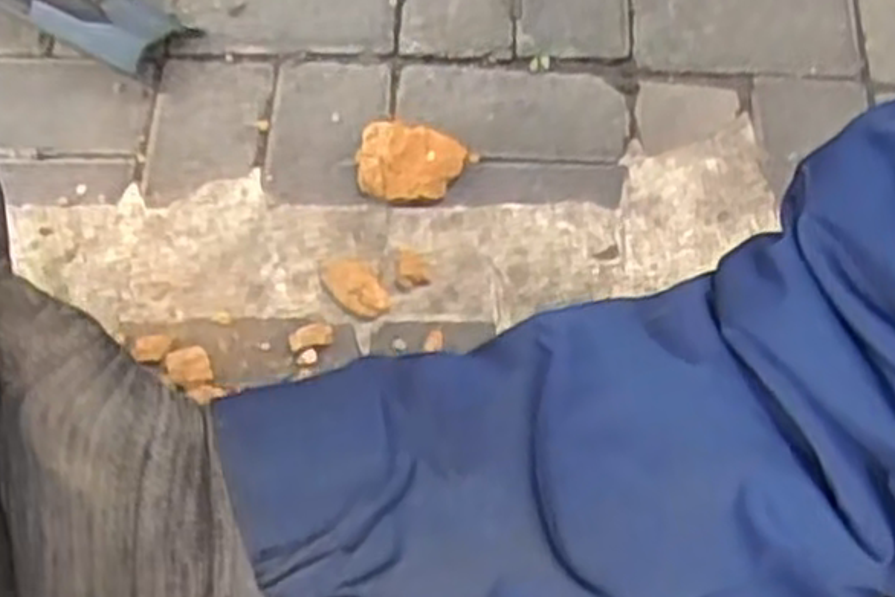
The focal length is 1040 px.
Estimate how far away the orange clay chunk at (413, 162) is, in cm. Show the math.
Edge pixels: (355, 162), (471, 162)
Physical size ≈ 9.3 cm
Size in pixels = 471 - 355 = 116 px
Distance = focal length · physical size / size in pixels = 1040 · 9.3 / 116 = 83.4 cm
